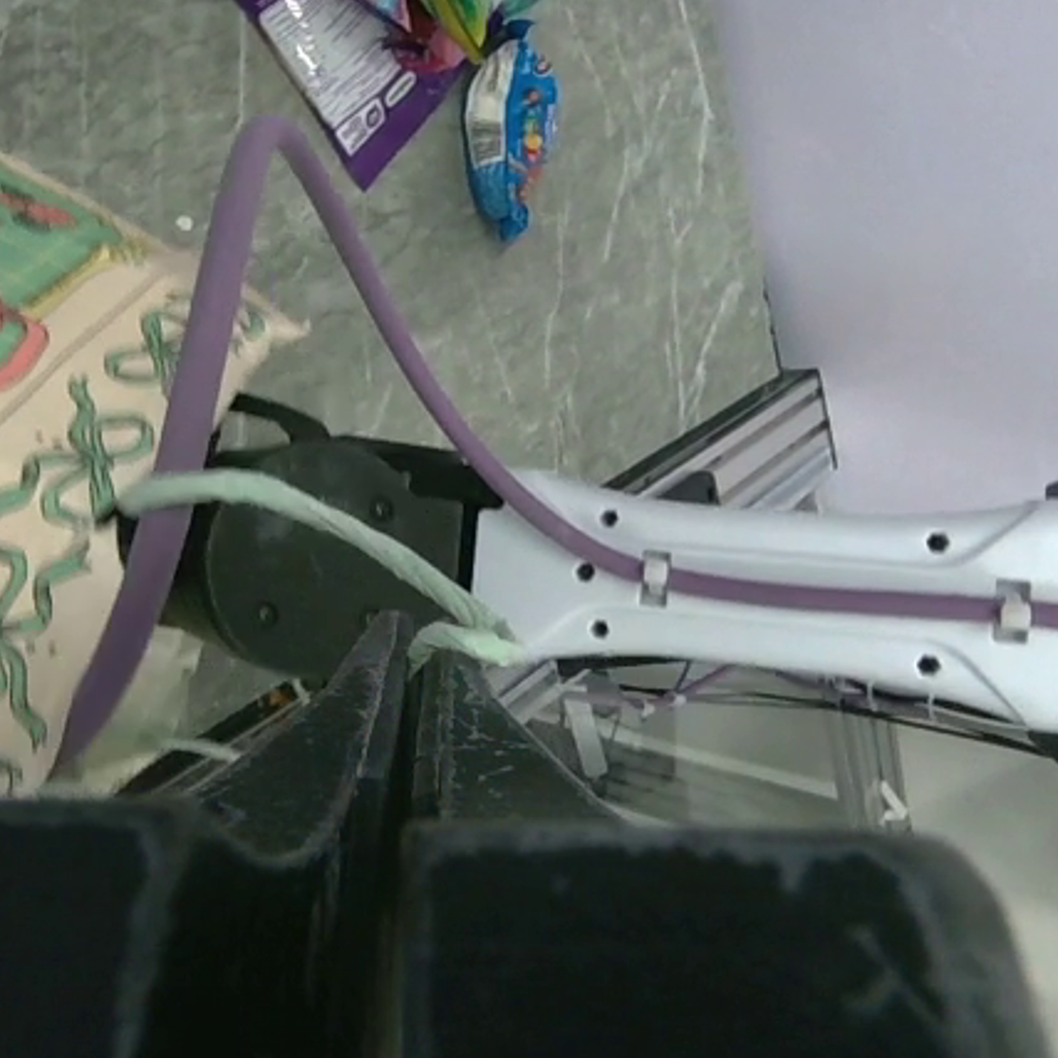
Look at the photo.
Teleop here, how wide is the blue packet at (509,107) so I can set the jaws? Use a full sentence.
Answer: From the image, the width of the blue packet at (509,107) is estimated at 51 millimetres.
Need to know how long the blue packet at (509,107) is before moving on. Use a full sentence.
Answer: The actual length of the blue packet at (509,107) is close to 116 millimetres.
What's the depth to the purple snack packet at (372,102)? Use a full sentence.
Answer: From the lens, the purple snack packet at (372,102) is about 492 millimetres away.
